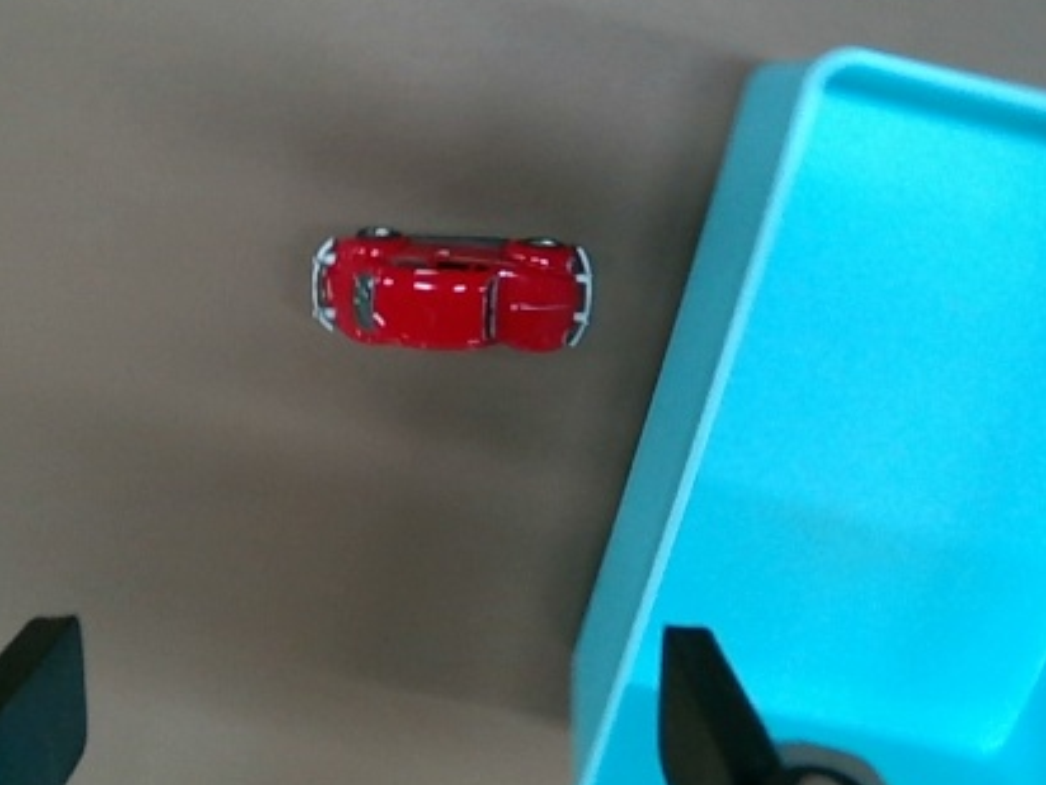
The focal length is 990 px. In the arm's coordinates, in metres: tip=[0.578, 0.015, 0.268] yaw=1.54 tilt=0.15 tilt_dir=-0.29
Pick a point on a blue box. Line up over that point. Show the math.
Blue box: at (938, 483)
Where the gripper would land: (434, 286)
Offset right in the picture ≈ 0.224 m
Offset up in the picture ≈ -0.101 m
Picture right, in the arm's axes = (cos(yaw), sin(yaw)) = (cos(1.54), sin(1.54)) = (0.031, 1.000)
Picture up, in the arm's axes = (-sin(yaw), cos(yaw)) = (-1.000, 0.031)
Move = offset right × picture right + offset up × picture up = 0.224 × (0.031, 1.000) + (-0.101) × (-1.000, 0.031) = (0.108, 0.221) m
New position = tip + move = (0.578, 0.015) + (0.108, 0.221) = (0.686, 0.236) m
Distance to move = √(0.108² + 0.221²) = 0.246 m
Already lined up (within 0.02 m)? 0.246 ≥ 0.02, so no
